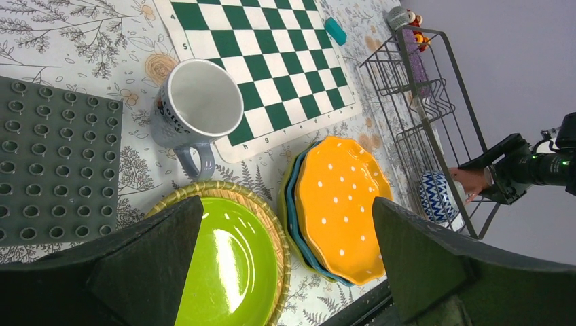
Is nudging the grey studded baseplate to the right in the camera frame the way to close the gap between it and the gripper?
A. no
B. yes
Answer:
B
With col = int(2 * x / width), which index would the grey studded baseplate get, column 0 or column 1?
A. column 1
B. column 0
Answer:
B
